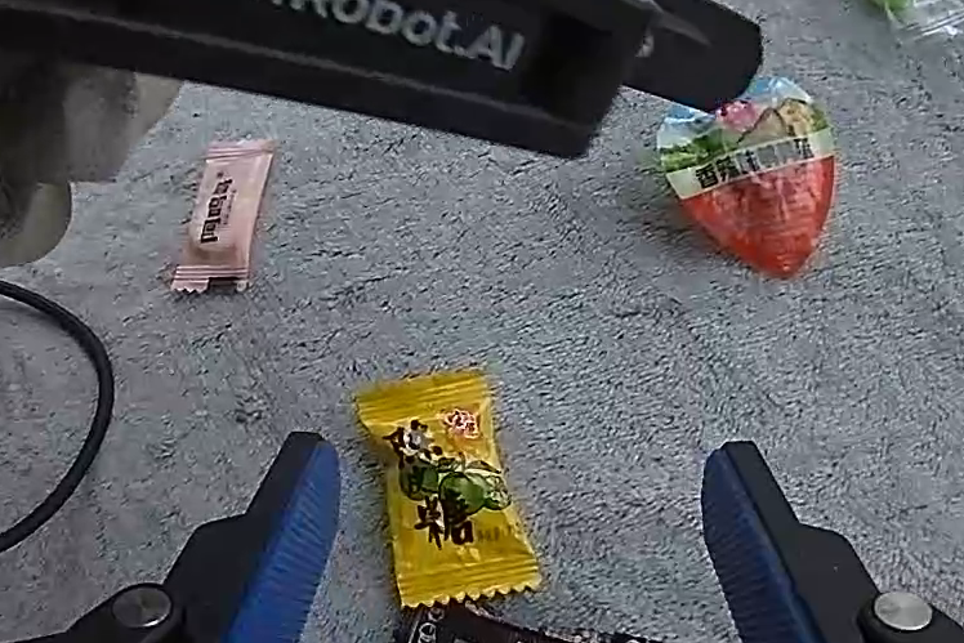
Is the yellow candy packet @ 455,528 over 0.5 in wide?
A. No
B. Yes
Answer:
B.
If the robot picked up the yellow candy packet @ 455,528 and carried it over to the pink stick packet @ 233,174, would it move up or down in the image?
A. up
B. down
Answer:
A.
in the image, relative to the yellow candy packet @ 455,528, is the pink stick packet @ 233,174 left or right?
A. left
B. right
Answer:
A.
